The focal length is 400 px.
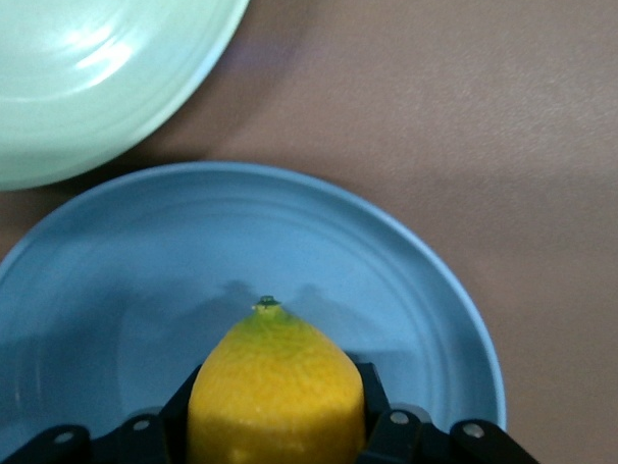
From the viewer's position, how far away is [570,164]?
0.462 ft

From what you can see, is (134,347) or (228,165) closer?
(228,165)

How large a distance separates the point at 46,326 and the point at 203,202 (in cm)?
7.6

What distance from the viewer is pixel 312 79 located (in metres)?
0.14

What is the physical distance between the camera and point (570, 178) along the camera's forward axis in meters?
0.14

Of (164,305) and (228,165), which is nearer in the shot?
(228,165)

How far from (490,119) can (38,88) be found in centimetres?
15.9

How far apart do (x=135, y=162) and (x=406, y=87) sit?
102mm

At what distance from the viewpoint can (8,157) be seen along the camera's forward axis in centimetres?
12.8

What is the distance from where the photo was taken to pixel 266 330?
0.12 metres

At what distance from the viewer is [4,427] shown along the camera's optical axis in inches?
5.66

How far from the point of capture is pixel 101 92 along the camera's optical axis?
0.13 metres

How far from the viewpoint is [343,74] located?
0.453 ft

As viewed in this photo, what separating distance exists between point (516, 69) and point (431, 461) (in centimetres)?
12.7

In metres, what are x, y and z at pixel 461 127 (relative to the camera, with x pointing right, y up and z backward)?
(0.054, 0.037, -0.140)

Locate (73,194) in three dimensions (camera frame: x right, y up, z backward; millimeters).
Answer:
(-90, 14, -151)

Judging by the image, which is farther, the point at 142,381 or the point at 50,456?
the point at 142,381
